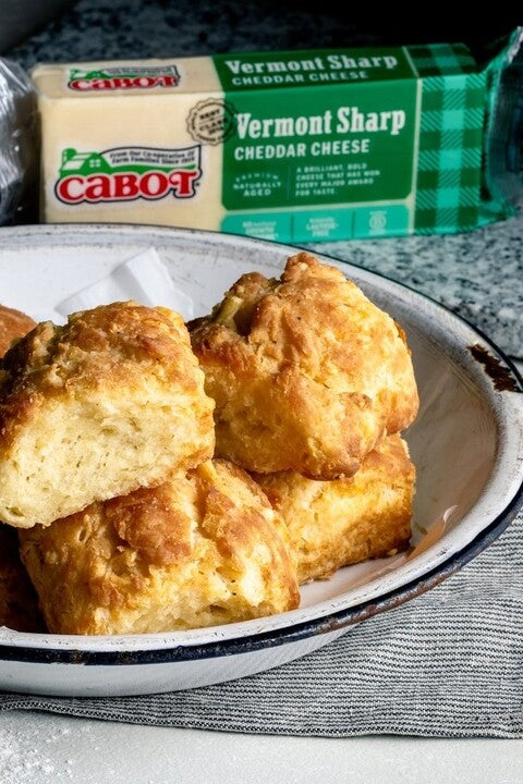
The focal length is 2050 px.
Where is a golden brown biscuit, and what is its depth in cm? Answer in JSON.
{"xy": [163, 559], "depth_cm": 45.4}
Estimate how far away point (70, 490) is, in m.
0.453
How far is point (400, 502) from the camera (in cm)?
50.4
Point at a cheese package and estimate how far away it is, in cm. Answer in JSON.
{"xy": [270, 143], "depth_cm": 63.1}
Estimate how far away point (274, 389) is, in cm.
47.4
